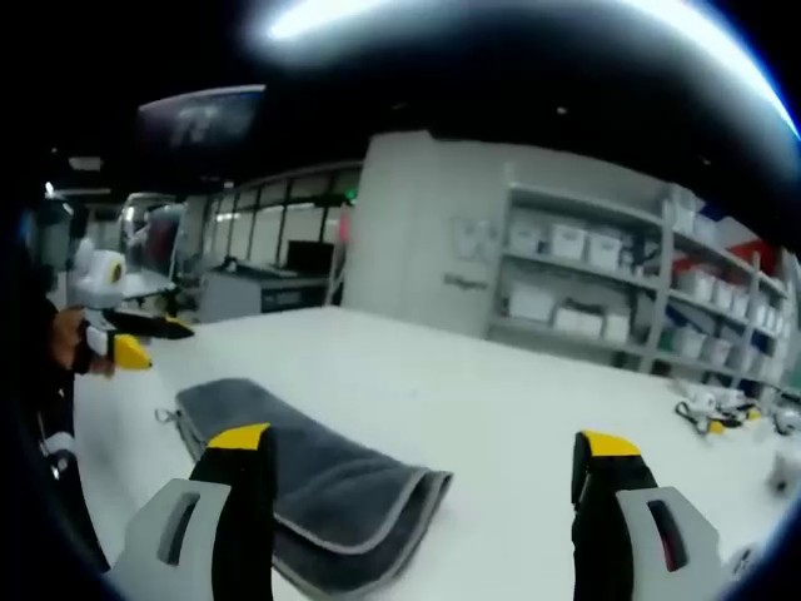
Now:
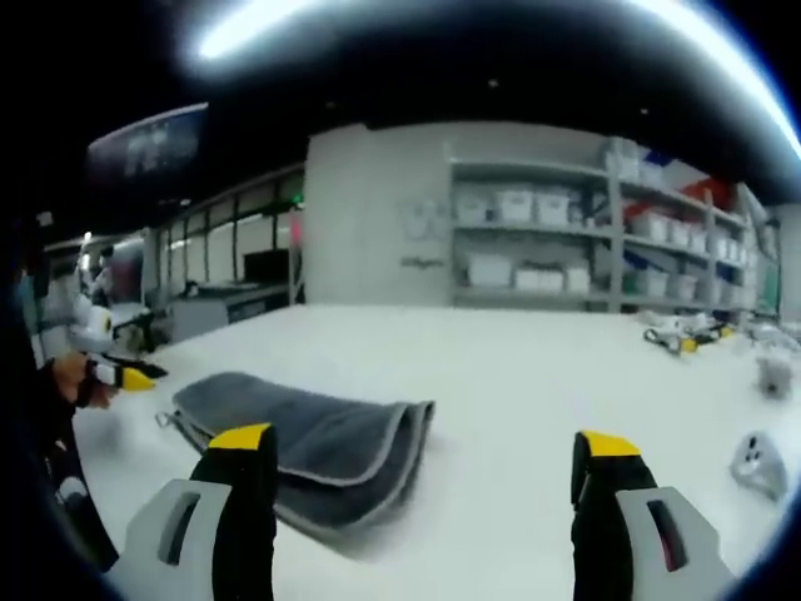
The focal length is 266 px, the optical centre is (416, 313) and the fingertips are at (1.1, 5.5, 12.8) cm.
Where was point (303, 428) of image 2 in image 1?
[309, 471]
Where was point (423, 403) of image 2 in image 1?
[442, 473]
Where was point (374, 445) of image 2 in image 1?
[380, 513]
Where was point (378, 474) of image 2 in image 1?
[378, 547]
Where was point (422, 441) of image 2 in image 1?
[431, 517]
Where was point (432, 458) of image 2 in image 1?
[436, 528]
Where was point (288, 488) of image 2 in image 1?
[284, 538]
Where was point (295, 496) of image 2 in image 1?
[291, 548]
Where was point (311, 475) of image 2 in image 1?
[307, 533]
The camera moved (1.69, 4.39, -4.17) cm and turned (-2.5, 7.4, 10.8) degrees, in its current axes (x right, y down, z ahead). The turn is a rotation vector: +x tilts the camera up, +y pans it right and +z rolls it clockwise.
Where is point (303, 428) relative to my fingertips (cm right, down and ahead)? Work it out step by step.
In image 1: (309, 471)
Lens distortion: too large to triangulate
Estimated depth ≈ 24.9 cm
Right of the camera ≈ -12.2 cm
Down from the camera ≈ 12.5 cm
Offset = (right, down, depth) − fingertips = (-12.2, 12.5, 24.9) − (1.1, 5.5, 12.8) = (-13.3, 7.0, 12.1) cm
Between the fingers? no
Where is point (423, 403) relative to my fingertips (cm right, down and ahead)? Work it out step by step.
In image 1: (442, 473)
Lens distortion: too large to triangulate
Estimated depth ≈ 27.6 cm
Right of the camera ≈ 0.8 cm
Down from the camera ≈ 9.8 cm
Offset = (right, down, depth) − fingertips = (0.8, 9.8, 27.6) − (1.1, 5.5, 12.8) = (-0.3, 4.3, 14.8) cm
Between the fingers? no
